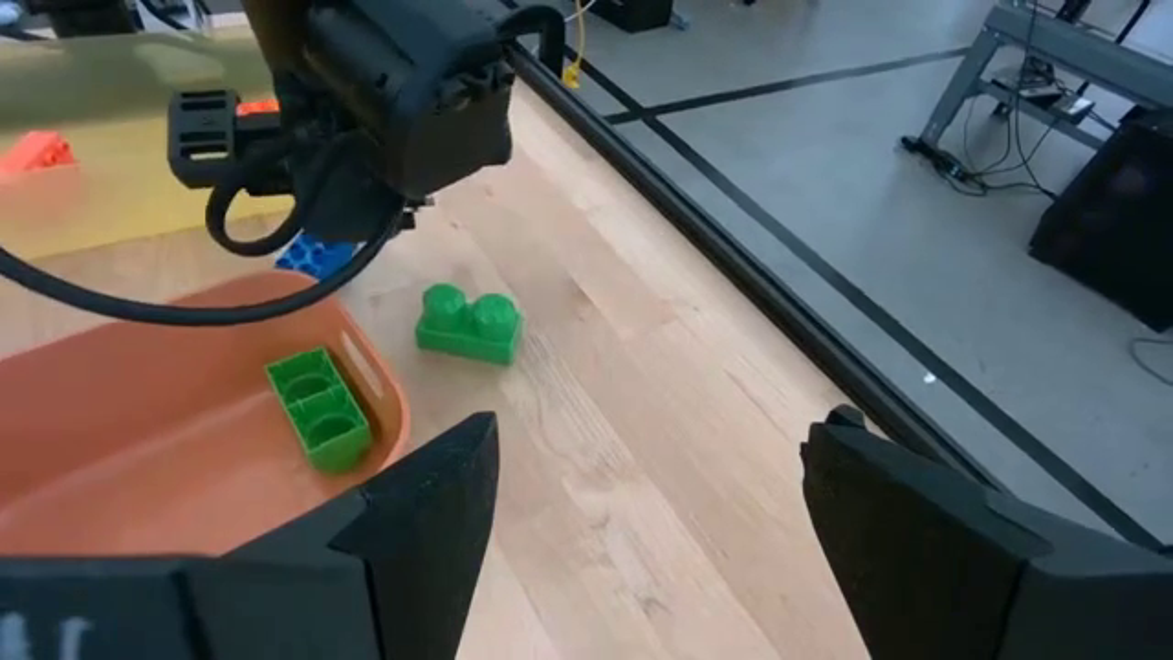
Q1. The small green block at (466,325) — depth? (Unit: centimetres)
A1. 38.0 centimetres

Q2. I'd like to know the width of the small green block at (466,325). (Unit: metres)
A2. 0.036 metres

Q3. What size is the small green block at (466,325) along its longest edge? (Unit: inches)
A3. 2.5 inches

